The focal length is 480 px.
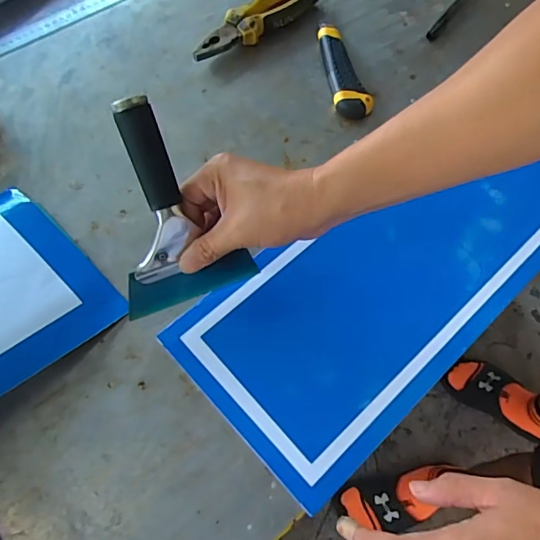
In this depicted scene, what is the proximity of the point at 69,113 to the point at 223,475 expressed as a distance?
429 mm

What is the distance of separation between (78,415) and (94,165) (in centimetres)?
26.4

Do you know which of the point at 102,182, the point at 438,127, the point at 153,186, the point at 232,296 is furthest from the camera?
the point at 102,182

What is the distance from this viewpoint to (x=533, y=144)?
0.329m

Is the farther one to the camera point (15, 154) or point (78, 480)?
point (15, 154)

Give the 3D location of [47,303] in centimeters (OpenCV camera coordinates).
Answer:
(-20.1, 3.1, 43.8)

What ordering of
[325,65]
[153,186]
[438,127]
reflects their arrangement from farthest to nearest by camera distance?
1. [325,65]
2. [153,186]
3. [438,127]

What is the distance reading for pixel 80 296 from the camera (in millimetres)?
450

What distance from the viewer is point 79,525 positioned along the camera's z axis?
37.8cm

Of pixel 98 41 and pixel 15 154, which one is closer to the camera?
pixel 15 154

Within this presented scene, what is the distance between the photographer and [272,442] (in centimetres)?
40.5

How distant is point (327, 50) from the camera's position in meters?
0.586

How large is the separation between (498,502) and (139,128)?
0.367m

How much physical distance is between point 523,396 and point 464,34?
0.822 metres

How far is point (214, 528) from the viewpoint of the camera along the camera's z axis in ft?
1.247

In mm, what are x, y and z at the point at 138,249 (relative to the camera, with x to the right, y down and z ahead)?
(-131, -21, 482)

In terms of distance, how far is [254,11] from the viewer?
0.600 metres

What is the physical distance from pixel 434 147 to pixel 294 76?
0.299 meters

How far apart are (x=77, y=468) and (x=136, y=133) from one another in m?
0.273

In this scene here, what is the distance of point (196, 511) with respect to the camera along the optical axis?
1.262 ft

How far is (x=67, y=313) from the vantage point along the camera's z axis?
43.7 cm

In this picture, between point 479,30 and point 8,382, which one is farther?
point 479,30

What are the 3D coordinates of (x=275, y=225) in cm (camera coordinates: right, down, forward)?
(0.4, -3.4, 37.1)
